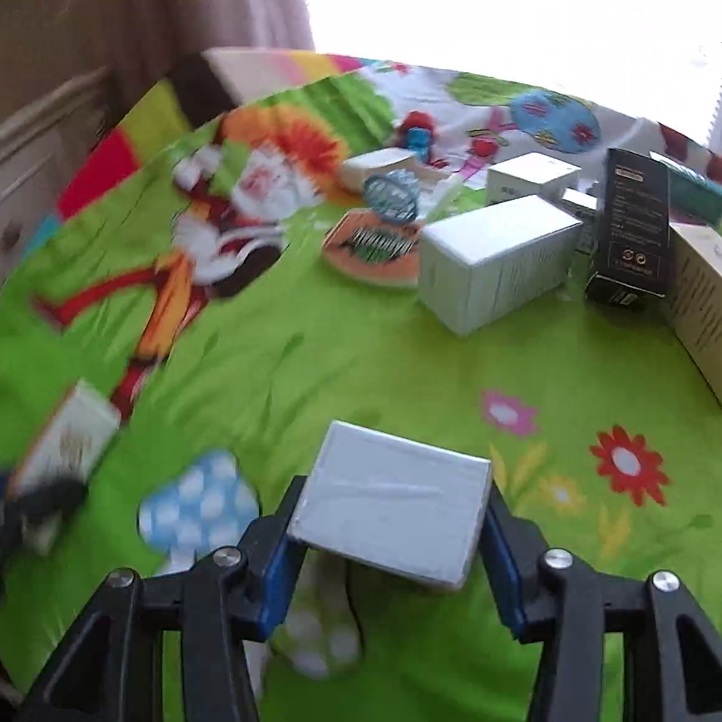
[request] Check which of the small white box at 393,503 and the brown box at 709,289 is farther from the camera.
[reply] the brown box
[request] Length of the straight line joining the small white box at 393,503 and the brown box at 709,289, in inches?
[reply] approximately 7.3 in
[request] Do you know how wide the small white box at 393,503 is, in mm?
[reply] approximately 42 mm
